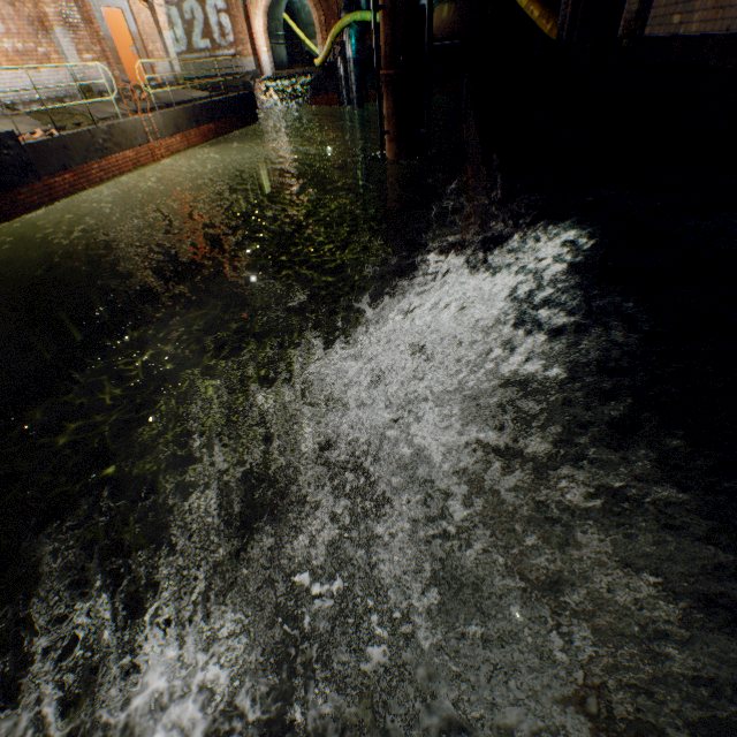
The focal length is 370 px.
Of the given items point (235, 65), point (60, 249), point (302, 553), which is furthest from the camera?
point (235, 65)

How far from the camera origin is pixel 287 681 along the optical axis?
4.66 m

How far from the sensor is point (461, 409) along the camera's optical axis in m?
5.96

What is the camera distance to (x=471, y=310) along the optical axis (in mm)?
3736

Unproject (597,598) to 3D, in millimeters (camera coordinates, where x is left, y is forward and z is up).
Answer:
(-714, 1150, -717)

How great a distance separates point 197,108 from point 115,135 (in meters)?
4.57

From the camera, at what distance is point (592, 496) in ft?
4.54

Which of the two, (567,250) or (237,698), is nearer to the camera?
(567,250)

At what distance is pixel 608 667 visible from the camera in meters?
1.03

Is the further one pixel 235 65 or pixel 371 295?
pixel 235 65

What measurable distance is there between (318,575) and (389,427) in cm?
106

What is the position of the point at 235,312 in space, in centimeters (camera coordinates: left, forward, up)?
(437, 1209, 183)

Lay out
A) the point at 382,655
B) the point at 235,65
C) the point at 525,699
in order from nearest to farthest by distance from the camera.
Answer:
the point at 525,699 → the point at 382,655 → the point at 235,65

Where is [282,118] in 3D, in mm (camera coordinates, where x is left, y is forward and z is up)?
(5206, 22359, 15197)

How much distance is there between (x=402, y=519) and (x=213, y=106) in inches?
666

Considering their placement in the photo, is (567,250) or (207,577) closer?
(567,250)

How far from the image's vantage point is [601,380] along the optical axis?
1.49 metres

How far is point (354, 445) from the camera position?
24.2 ft

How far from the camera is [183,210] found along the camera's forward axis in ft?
43.9

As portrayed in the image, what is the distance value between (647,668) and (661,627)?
0.40ft

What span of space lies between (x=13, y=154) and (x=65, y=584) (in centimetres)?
885

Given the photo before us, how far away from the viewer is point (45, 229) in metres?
8.80

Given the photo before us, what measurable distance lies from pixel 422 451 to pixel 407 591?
2.29 m
